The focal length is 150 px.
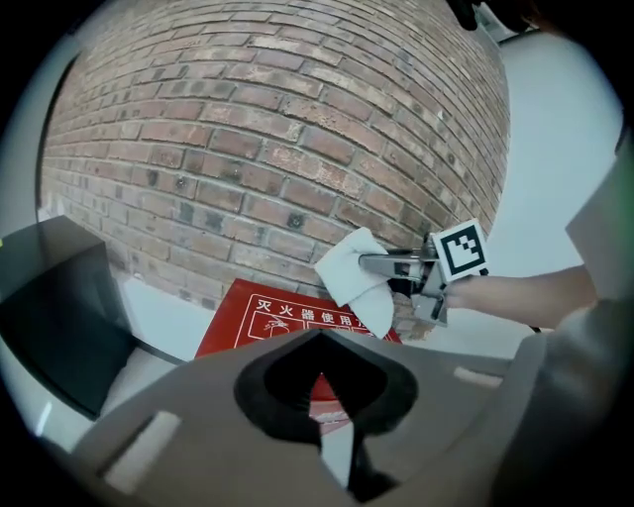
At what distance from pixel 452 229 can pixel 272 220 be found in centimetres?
32.0

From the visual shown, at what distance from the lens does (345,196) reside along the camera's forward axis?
32.2 cm

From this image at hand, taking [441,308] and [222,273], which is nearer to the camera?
[441,308]

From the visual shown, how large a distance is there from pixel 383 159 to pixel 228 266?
0.459 m

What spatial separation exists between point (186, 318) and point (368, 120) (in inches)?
28.98

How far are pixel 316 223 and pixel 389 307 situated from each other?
0.238 metres

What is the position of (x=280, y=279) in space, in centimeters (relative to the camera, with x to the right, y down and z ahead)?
(-9.8, 6.2, 37.5)

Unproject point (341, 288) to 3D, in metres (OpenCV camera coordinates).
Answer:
(0.042, 0.061, 0.272)

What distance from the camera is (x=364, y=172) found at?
0.307 m

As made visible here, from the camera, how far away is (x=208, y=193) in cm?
27.1

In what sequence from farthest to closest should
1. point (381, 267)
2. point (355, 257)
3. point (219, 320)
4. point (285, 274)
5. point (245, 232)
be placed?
point (285, 274), point (245, 232), point (355, 257), point (381, 267), point (219, 320)

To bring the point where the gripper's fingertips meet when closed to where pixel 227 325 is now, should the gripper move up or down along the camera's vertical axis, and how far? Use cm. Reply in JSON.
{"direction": "down", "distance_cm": 4.1}

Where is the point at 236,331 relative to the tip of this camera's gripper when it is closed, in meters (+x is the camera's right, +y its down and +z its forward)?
(-0.118, 0.047, 0.062)

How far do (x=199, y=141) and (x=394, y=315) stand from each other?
0.775 meters

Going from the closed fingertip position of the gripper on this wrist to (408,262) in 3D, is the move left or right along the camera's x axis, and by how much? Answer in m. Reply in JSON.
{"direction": "right", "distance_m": 0.122}

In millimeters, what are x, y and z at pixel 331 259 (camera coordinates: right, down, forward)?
(23, 8, 274)

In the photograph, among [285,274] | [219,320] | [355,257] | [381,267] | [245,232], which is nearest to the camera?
[219,320]

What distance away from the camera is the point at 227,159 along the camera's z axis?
0.832ft

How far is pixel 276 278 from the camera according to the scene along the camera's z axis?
0.373 meters

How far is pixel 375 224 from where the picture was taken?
14.11 inches

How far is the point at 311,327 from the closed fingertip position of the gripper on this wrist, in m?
0.139

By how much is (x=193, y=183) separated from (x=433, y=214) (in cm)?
63.3

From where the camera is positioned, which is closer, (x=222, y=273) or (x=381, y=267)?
(x=381, y=267)

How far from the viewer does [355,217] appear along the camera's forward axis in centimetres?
34.4

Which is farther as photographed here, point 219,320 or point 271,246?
point 271,246

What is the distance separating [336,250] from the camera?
0.273 m

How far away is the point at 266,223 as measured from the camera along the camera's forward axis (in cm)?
31.9
